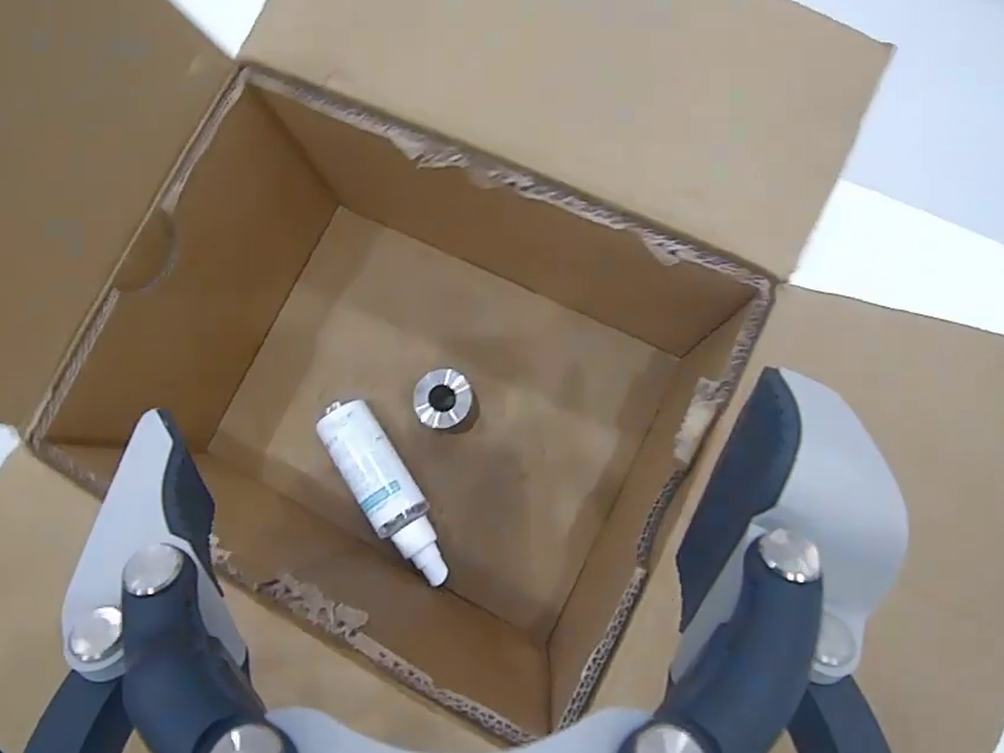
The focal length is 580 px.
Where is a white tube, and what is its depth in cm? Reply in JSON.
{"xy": [356, 441], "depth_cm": 39.0}
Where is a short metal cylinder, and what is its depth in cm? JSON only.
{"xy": [446, 402], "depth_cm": 39.5}
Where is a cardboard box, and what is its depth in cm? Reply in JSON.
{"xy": [535, 154], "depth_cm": 29.0}
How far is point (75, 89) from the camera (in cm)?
25.8
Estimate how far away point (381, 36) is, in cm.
31.0
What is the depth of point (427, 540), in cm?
38.3
